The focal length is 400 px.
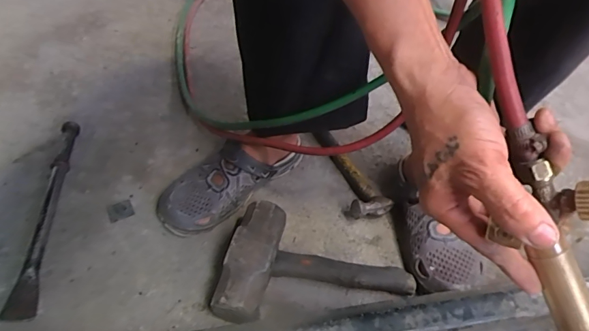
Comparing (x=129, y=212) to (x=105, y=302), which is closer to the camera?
(x=105, y=302)

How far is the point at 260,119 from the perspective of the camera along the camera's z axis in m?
0.57

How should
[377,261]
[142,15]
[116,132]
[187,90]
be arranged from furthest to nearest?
[142,15] → [187,90] → [116,132] → [377,261]

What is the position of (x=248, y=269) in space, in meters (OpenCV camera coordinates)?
(-0.058, 0.131, 0.495)

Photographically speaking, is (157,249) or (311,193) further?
(311,193)

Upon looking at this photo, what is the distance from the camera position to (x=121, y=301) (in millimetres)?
520

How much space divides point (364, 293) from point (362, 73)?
29.9cm

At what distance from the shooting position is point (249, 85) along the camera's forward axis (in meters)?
0.55

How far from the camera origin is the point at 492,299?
45.6 cm

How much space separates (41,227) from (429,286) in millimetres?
552

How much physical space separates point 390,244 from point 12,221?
568mm

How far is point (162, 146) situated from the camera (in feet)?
2.34

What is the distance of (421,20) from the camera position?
10.01 inches

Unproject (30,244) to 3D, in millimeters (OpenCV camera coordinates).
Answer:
(-374, 112, 562)

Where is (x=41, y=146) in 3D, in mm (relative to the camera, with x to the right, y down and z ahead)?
(-450, -34, 708)

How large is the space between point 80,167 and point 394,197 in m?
0.52

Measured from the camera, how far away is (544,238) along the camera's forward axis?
0.754 ft

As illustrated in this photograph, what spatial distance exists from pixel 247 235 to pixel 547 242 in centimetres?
36.8

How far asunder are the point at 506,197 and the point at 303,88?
1.166 feet

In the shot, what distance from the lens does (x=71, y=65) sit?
34.58 inches

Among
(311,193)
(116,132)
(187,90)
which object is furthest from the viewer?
(187,90)

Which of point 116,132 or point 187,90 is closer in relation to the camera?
point 116,132

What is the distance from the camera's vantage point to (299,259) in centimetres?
52.9
